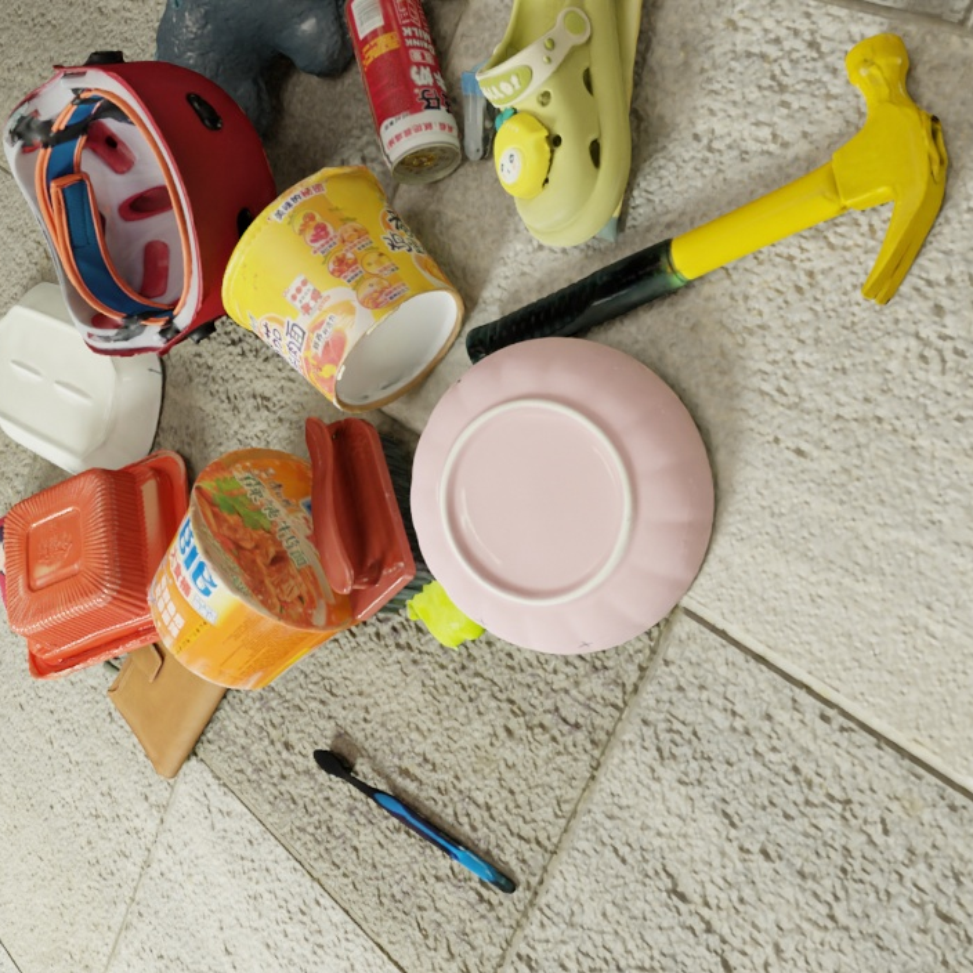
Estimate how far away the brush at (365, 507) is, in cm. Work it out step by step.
Opposite edges: (317, 418), (372, 616)
Actual span across the view ~ 13.8 cm
Span in pixels = sqrt((372 - 317)**2 + (616 - 418)**2) = 205 px
Focal length ~ 1270 px
Distance from the camera = focal length * actual span / span in pixels = 1270 * 13.8 / 205 = 85.5 cm
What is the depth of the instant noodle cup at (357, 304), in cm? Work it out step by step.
Opposite edges: (270, 203), (407, 392)
Actual span across the view ~ 15.6 cm
Span in pixels = sqrt((407 - 270)**2 + (392 - 203)**2) = 233 px
Distance from the camera = focal length * actual span / span in pixels = 1270 * 15.6 / 233 = 85.0 cm
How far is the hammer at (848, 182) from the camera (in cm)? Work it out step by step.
Opposite edges: (473, 364), (903, 42)
Actual span across the view ~ 30.8 cm
Span in pixels = sqrt((903 - 473)**2 + (364 - 42)**2) = 537 px
Distance from the camera = focal length * actual span / span in pixels = 1270 * 30.8 / 537 = 72.8 cm
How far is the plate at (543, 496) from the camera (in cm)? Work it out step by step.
Opposite edges: (561, 338), (561, 655)
Actual span across the view ~ 18.8 cm
Span in pixels = 655 - 338 = 317 px
Distance from the camera = focal length * actual span / span in pixels = 1270 * 18.8 / 317 = 75.3 cm
